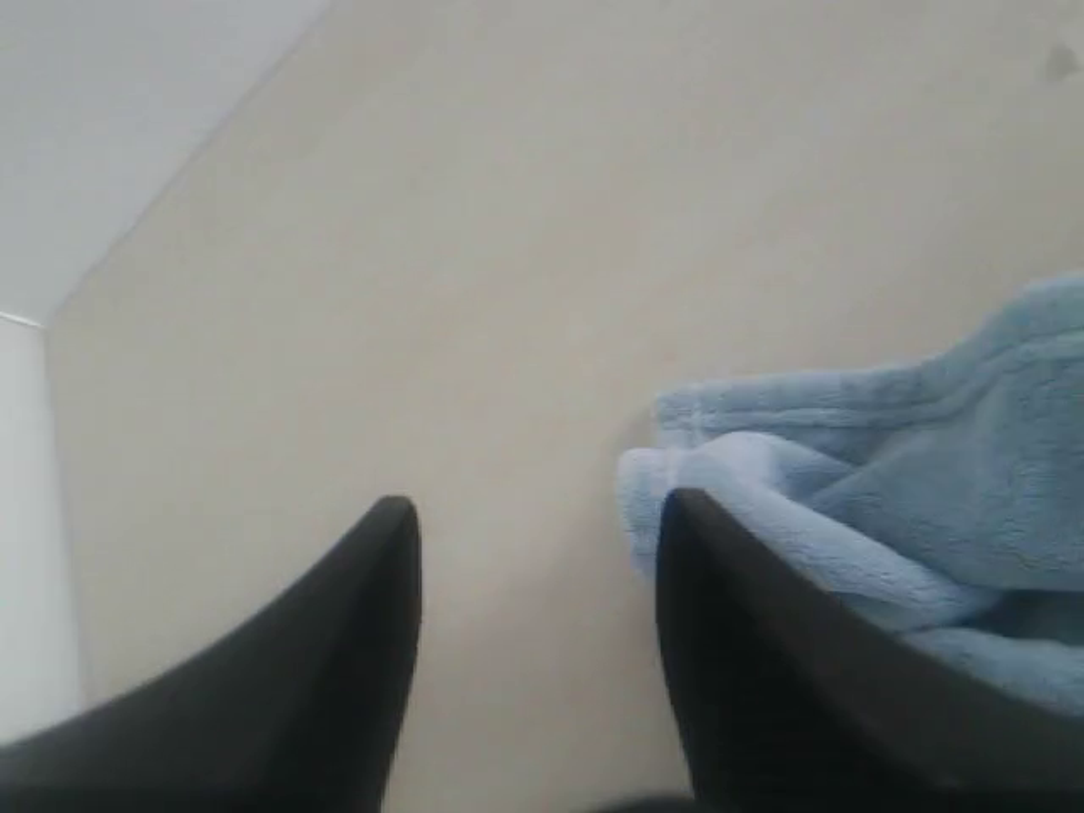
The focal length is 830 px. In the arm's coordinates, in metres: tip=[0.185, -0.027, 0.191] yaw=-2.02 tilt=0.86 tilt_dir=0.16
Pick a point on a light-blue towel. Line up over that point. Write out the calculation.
Light-blue towel: pixel (915, 492)
Going straight down, the gripper lands at: (883, 623)
Offset right in the image ≈ 0.022 m
Offset up in the image ≈ 0.038 m
Image right, in the arm's axes = (cos(yaw), sin(yaw)) = (cos(-2.02), sin(-2.02)) = (-0.434, -0.901)
Image up, in the arm's axes = (-sin(yaw), cos(yaw)) = (0.901, -0.434)
Move = offset right × image right + offset up × image up = 0.022 × (-0.434, -0.901) + 0.038 × (0.901, -0.434) = (0.025, -0.036) m
New position = tip + move = (0.185, -0.027) + (0.025, -0.036) = (0.210, -0.063) m
Length of the move = √(0.025² + (-0.036)²) = 0.044 m
Lined up before moving (within 0.02 m)? 0.044 ≥ 0.02, so no
